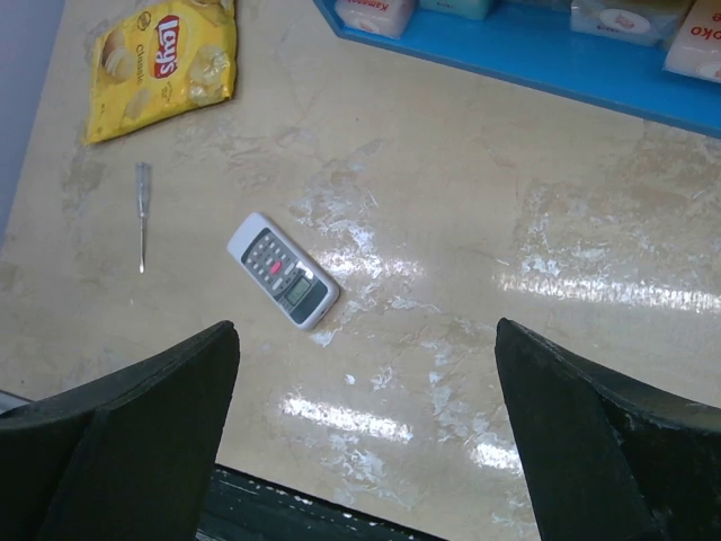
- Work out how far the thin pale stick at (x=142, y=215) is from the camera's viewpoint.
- Its depth is about 53.7cm.
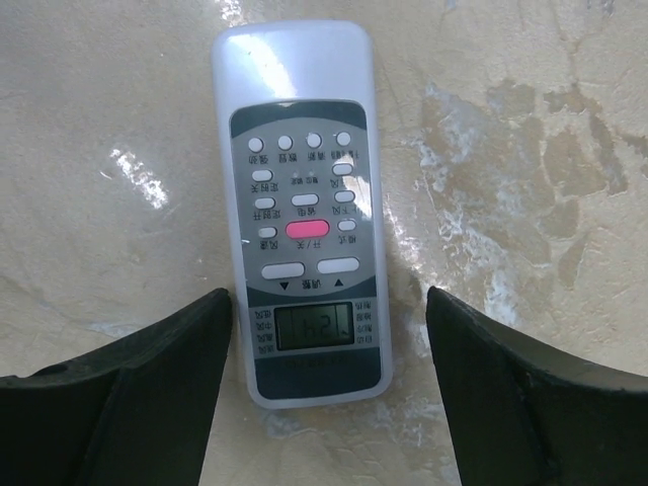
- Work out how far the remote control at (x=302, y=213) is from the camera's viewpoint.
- Its depth is about 13.4cm.
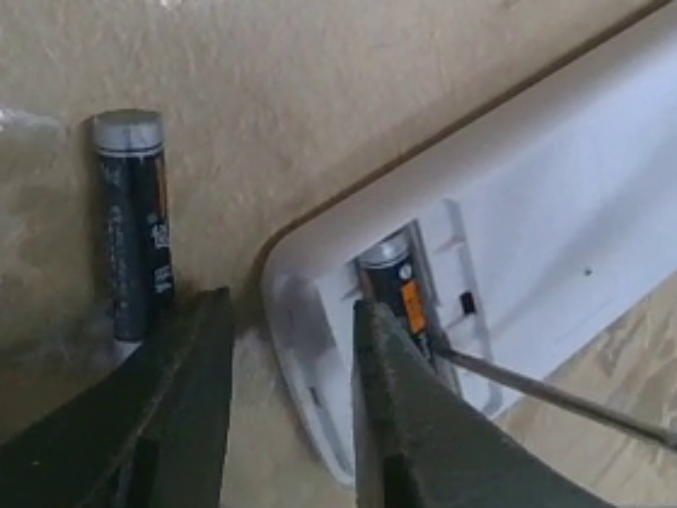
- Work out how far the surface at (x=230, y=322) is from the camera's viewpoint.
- Its depth is about 15.2cm.
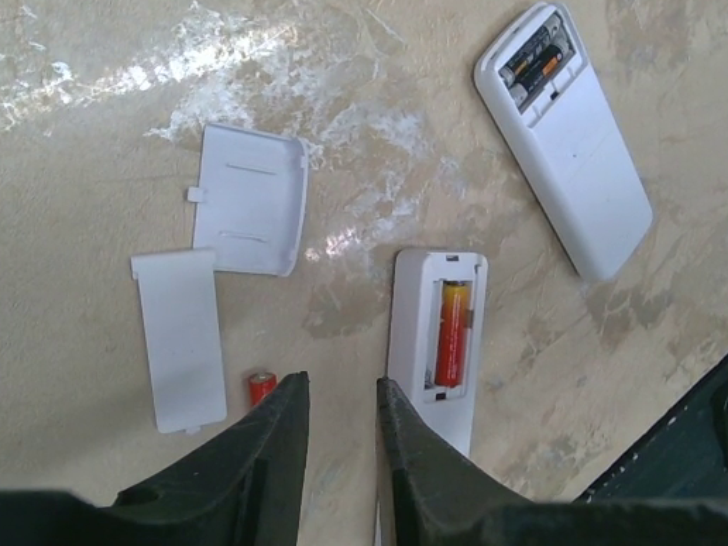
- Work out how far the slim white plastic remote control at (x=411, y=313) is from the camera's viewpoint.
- Its depth is about 21.6cm.
